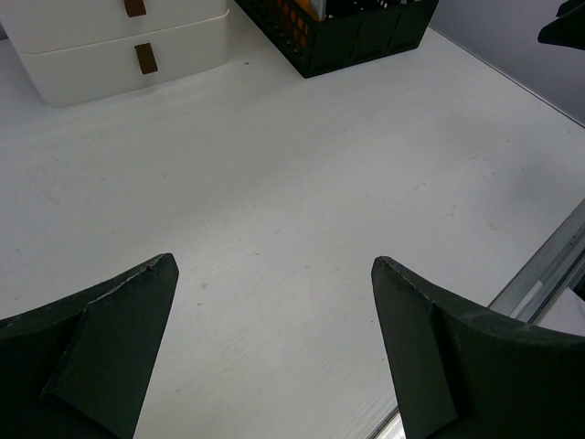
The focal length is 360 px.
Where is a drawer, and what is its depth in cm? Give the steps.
Location: (90, 72)
Edge pixels: (33, 81), (226, 42)
Size in the image = sqrt((226 - 33)**2 + (81 - 42)**2) = 197 px
True size ~ 25.6 cm
Distance = focal length * true size / size in the image = 360 * 25.6 / 197 = 46.8 cm
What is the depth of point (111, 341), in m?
0.097
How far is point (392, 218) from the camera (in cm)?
44.1
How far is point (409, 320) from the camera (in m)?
0.105
